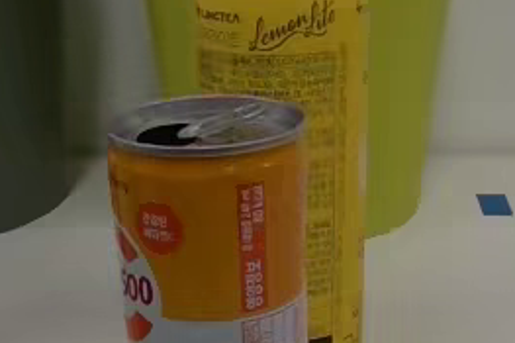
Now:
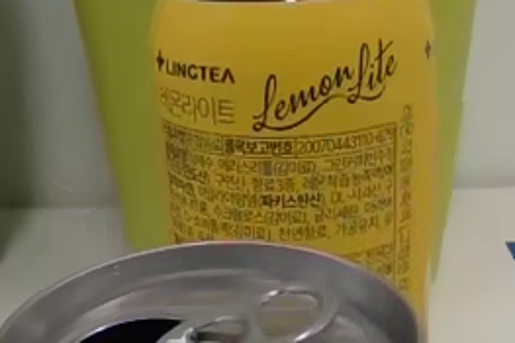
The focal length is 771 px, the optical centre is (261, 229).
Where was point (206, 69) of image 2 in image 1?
[224, 14]
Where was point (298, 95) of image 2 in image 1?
[275, 30]
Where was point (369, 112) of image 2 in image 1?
[317, 43]
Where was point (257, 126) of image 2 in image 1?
[251, 48]
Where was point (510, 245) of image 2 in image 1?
[479, 196]
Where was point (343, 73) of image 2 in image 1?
[302, 18]
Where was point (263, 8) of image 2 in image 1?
out of view
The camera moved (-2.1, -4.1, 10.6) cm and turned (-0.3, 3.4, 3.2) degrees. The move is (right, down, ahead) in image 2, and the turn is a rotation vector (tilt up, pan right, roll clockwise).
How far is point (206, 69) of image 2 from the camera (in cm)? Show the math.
Same point in image 1: (224, 14)
Lens distortion: small
With the camera's turn undone = (224, 14) rotated by (0.3, -3.4, -3.2) degrees = (166, 12)
Disparity in y = 12 - 69 = -57 px
Pixels from centre = 12 - 229 = -217 px
Depth = (focal length * move down - pixels from centre * move ahead) / disparity = (771 * (-4.1) - (-217) * 10.6) / (-57) = (-3161.1 - (-2300.2)) / (-57) = -860.9 / (-57) = 15.1 cm
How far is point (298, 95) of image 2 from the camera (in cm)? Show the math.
Same point in image 1: (275, 30)
Lens distortion: small
With the camera's turn undone = (275, 30) rotated by (0.3, -3.4, -3.2) degrees = (218, 26)
Disparity in x = 218 - 298 = -80 px
Pixels from centre = 218 - 261 = -43 px
Depth = (focal length * move right - pixels from centre * move ahead) / disparity = (771 * (-2.1) - (-43) * 10.6) / (-80) = (-1619.1 - (-455.8)) / (-80) = -1163.3 / (-80) = 14.5 cm
